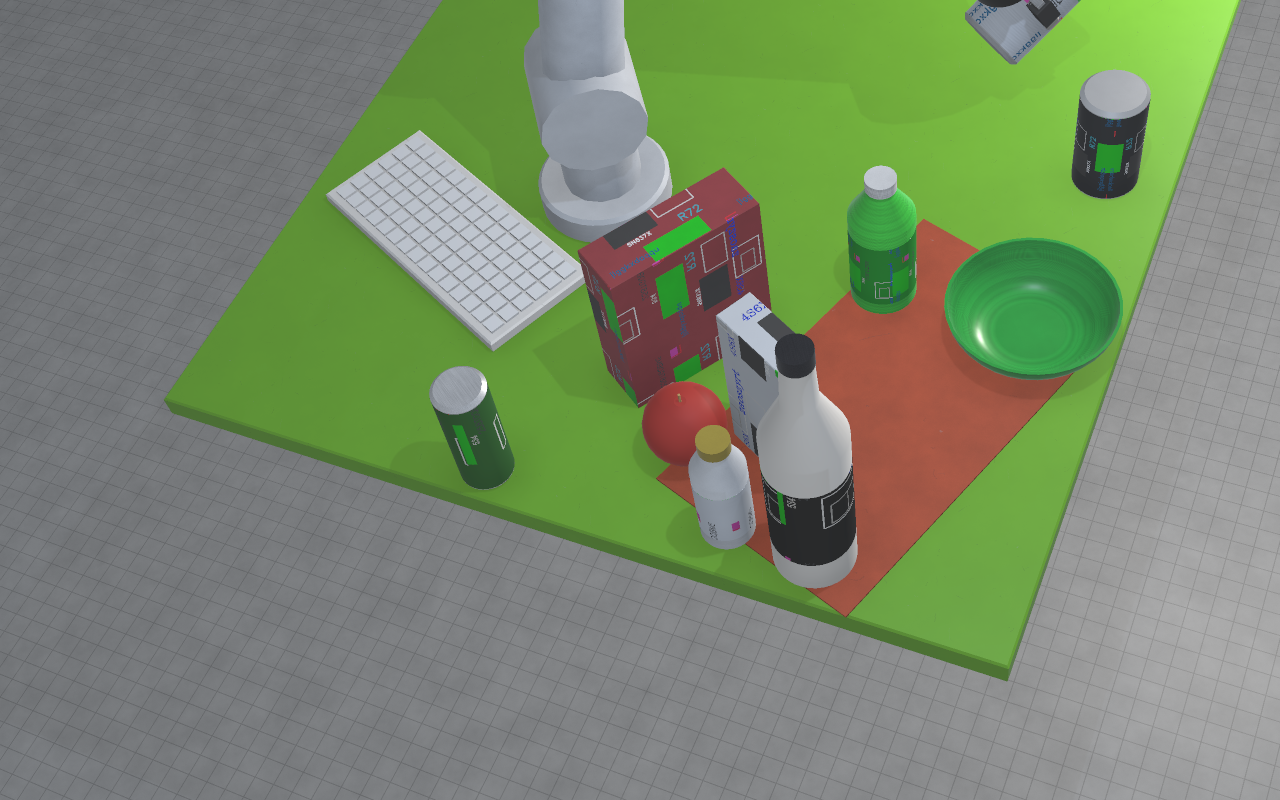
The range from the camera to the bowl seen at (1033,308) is 5 ft.
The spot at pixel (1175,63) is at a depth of 6 ft.
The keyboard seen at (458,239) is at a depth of 6 ft.
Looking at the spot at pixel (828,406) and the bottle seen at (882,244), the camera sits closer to the spot at pixel (828,406).
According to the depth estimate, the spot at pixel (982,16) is 5 ft from the camera.
